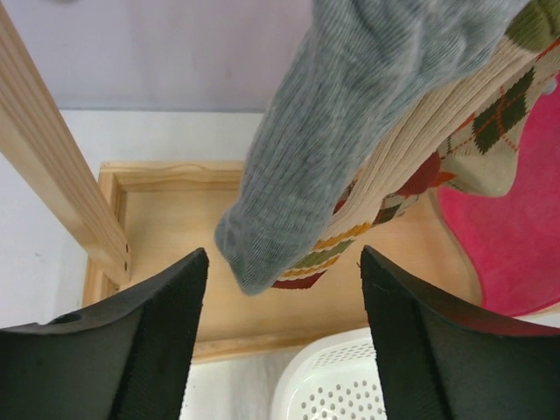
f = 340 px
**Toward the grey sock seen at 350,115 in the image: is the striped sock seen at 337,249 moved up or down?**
Up

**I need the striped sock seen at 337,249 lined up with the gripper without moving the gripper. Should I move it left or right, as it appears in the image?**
Left

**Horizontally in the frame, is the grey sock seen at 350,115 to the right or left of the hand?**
Right

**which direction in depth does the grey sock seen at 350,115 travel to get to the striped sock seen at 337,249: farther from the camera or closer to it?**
Farther

